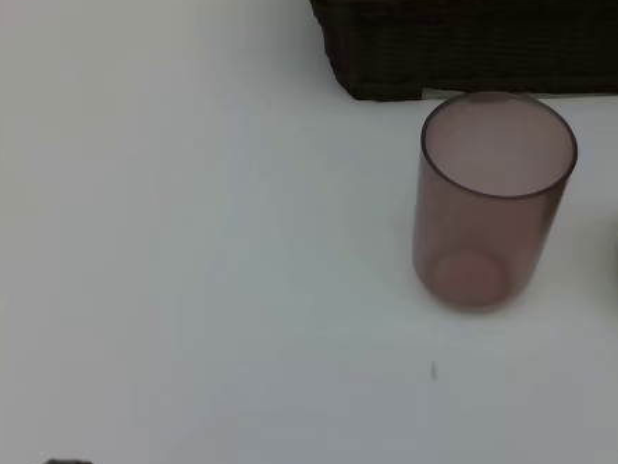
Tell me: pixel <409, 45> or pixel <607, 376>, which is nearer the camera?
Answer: For pixel <409, 45> versus pixel <607, 376>, closer to the camera is pixel <607, 376>.
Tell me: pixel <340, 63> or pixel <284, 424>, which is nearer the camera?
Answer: For pixel <340, 63> versus pixel <284, 424>, closer to the camera is pixel <284, 424>.
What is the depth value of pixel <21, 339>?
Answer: The distance between the lens and pixel <21, 339> is 427 mm.
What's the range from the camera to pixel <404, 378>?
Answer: The distance between the lens and pixel <404, 378> is 411 mm.
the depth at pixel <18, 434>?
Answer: The distance between the lens and pixel <18, 434> is 394 mm.
